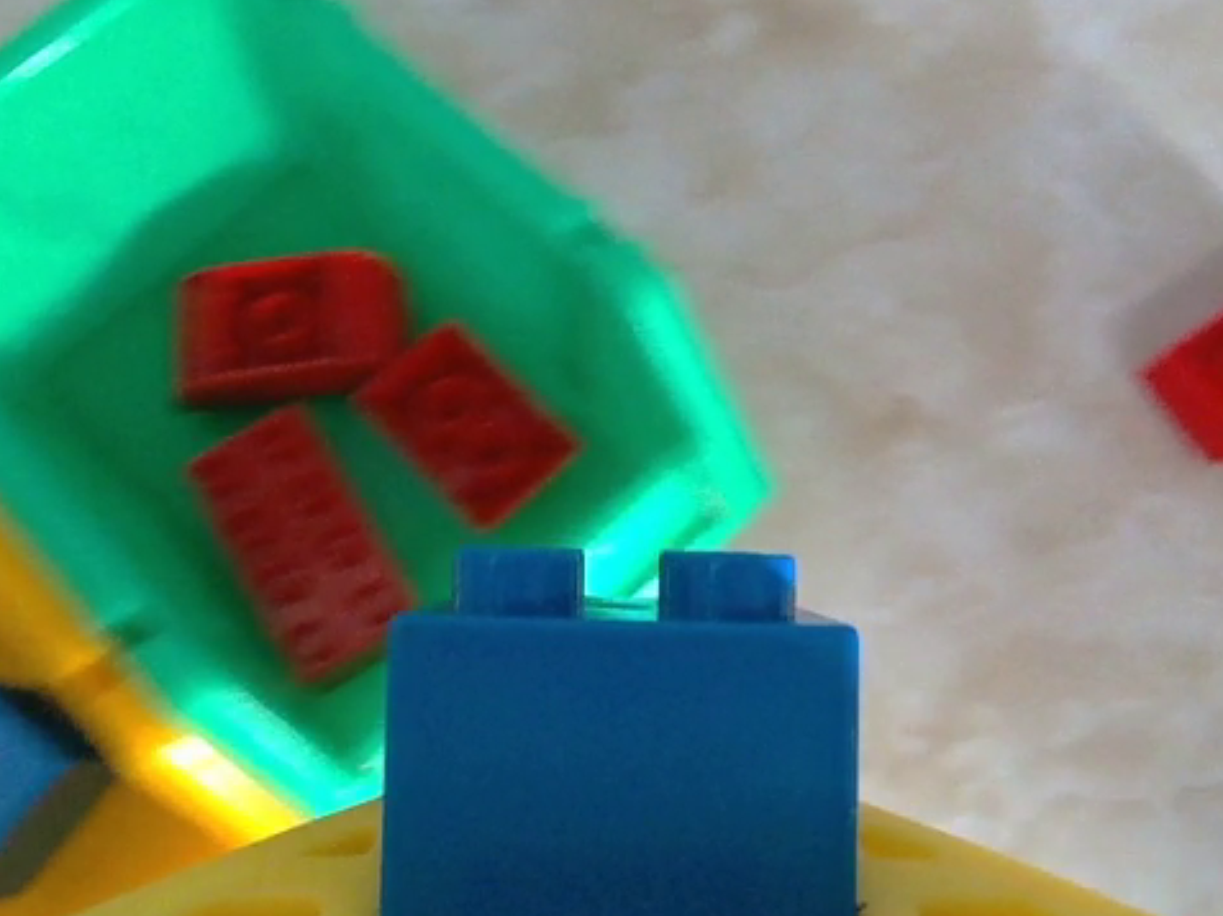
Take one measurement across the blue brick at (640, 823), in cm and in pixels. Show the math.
True size ≈ 3.0 cm
Opposite edges: (385, 823), (855, 823)
Size in pixels = 855 − 385 = 470 px
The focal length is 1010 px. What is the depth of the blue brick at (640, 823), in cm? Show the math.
Depth = focal length × true size ÷ size in pixels = 1010 × 3.0 ÷ 470 = 6.4 cm
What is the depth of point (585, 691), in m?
0.064
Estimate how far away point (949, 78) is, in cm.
30.1
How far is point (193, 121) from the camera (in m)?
0.254
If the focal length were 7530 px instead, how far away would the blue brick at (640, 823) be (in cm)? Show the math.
Depth = focal length × true size ÷ size in pixels = 7530 × 3.0 ÷ 470 = 48.1 cm
